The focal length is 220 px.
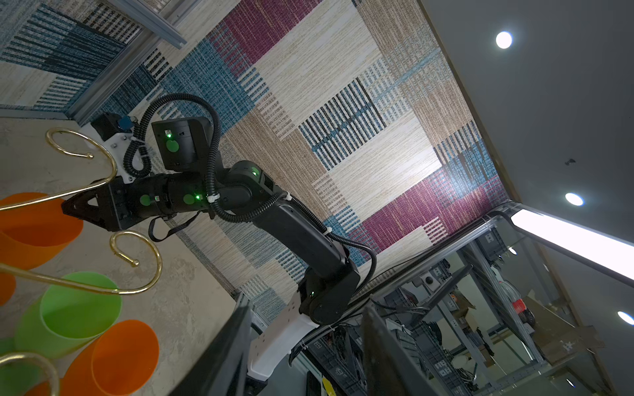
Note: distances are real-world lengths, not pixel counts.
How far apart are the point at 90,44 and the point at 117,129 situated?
0.410 metres

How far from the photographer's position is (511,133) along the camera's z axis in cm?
210.3

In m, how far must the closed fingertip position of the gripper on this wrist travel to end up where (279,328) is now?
0.402

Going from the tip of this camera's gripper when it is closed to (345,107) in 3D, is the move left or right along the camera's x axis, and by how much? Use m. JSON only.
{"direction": "right", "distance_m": 0.122}

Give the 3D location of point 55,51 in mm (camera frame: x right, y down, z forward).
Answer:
(-550, -291, 489)

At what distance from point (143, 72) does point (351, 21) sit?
0.605m

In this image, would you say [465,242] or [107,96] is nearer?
[107,96]

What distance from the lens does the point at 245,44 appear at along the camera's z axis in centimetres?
61.9

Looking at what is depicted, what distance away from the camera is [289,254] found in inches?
30.54

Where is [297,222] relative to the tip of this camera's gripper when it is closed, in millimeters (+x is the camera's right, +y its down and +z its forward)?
(-11, -6, 254)

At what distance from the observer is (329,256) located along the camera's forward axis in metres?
0.377

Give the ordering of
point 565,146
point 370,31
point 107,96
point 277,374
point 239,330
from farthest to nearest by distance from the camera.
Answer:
point 565,146
point 277,374
point 107,96
point 370,31
point 239,330

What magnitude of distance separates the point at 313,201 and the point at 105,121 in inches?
21.00

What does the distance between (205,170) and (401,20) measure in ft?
2.078

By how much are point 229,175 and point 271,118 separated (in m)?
0.398

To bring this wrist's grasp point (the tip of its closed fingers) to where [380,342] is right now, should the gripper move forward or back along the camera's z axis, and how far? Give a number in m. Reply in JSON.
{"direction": "back", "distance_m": 0.018}

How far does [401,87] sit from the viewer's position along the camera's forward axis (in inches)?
24.97

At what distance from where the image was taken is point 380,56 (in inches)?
24.23

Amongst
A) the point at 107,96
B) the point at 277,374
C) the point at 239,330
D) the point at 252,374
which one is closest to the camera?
the point at 239,330

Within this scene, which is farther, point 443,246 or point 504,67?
point 504,67

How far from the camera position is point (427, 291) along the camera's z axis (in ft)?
2.542

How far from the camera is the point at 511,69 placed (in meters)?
1.711

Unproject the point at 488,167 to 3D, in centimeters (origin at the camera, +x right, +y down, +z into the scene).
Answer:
(58.5, -7.2, 70.1)

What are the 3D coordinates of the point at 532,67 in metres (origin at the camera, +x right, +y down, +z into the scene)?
(1.618, -0.819, 1.571)

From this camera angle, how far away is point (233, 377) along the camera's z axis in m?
0.067

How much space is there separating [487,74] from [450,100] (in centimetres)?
188.9

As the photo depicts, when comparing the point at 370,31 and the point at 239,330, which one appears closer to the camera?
the point at 239,330
